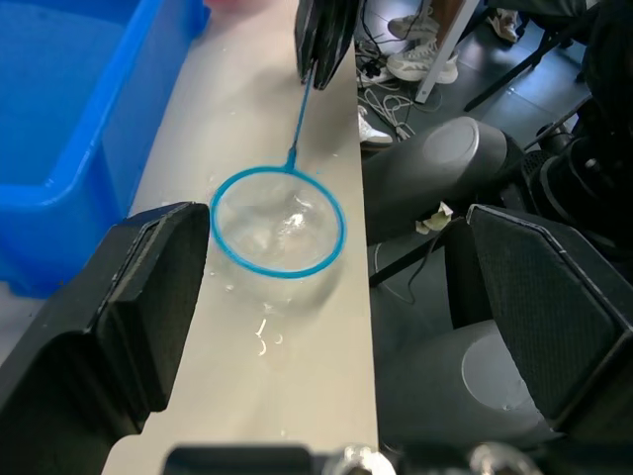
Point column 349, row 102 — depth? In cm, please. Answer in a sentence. The range from the camera to point column 349, row 102 is 33.6cm.
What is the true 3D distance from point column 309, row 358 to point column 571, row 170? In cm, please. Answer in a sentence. The Euclidean distance from point column 309, row 358 to point column 571, row 170 measures 28.1cm.
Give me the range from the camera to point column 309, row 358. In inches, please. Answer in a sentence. Relative to the camera, point column 309, row 358 sits at a depth of 8.4in.
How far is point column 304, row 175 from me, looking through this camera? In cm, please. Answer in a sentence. Measured from the camera, point column 304, row 175 is 25.6cm away.
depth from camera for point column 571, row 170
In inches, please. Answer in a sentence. In this image, the depth of point column 571, row 170 is roughly 12.9in.
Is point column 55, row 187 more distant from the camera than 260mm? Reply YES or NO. NO
